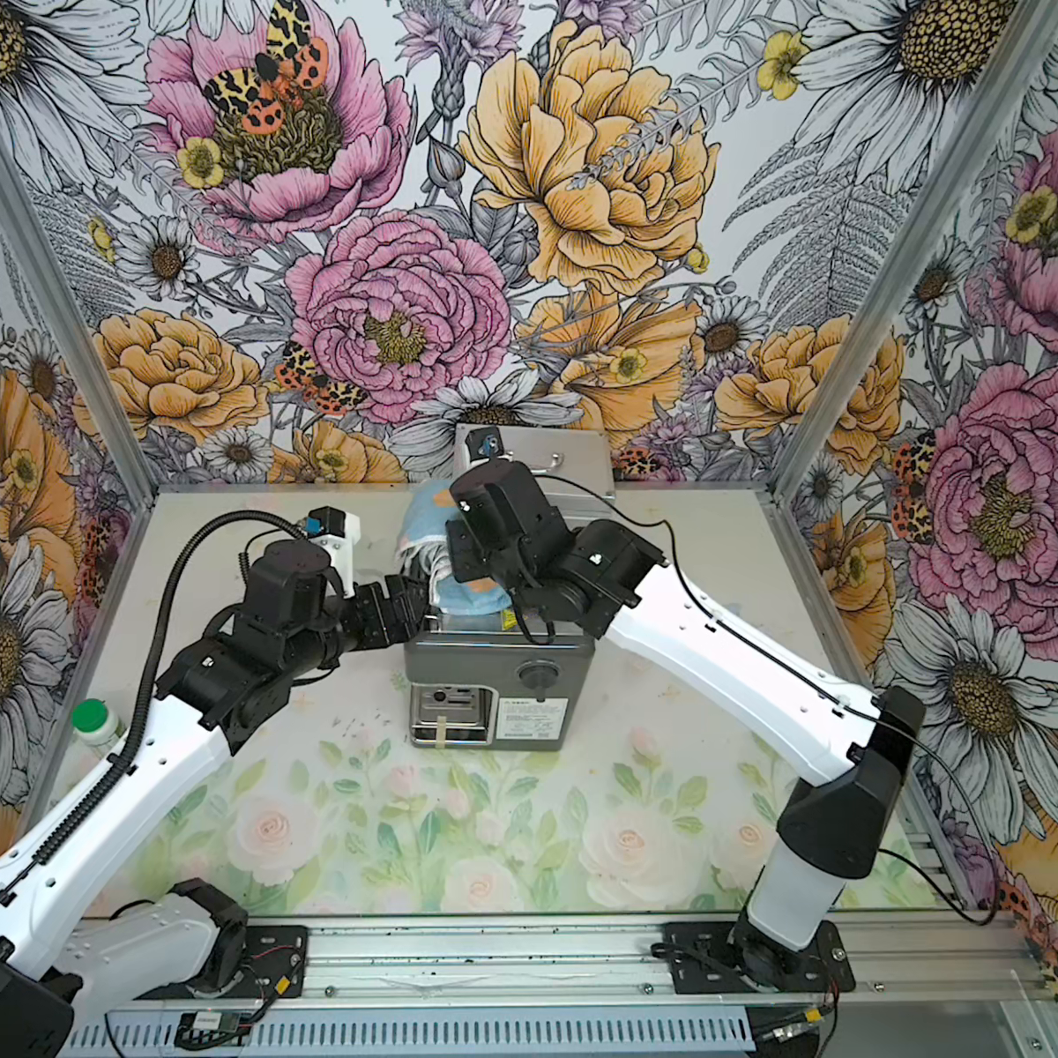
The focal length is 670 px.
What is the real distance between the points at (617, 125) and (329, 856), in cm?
96.8
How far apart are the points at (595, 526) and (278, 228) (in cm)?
65.9
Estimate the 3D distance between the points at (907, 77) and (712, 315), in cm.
33.2
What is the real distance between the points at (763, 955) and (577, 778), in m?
0.29
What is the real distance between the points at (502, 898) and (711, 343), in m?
0.85
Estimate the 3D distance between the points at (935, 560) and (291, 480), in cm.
102.9
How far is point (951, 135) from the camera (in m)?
0.82
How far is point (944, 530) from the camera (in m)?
0.89
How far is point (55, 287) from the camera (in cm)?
94.6
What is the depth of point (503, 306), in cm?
99.9
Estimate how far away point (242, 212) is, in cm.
89.6
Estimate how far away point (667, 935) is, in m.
0.77
